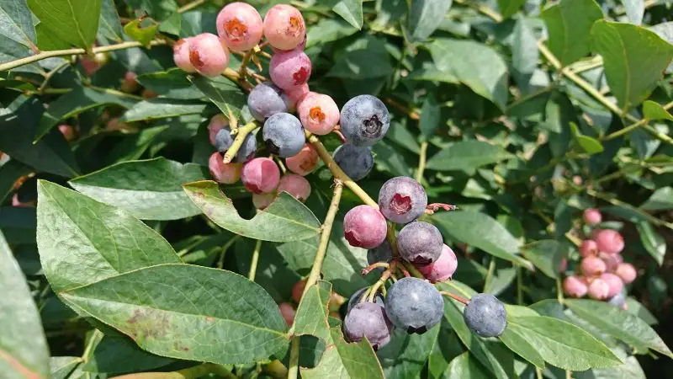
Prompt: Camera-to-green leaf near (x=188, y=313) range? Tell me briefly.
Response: Roughly 184 mm.

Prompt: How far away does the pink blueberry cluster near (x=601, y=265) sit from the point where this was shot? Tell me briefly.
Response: 329 mm from the camera.

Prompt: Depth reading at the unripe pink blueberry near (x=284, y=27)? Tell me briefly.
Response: Close to 214 mm.

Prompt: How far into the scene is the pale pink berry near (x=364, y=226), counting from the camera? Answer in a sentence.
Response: The depth is 197 mm.

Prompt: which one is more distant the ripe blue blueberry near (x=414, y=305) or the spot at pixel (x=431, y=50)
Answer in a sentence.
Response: The spot at pixel (x=431, y=50) is further.

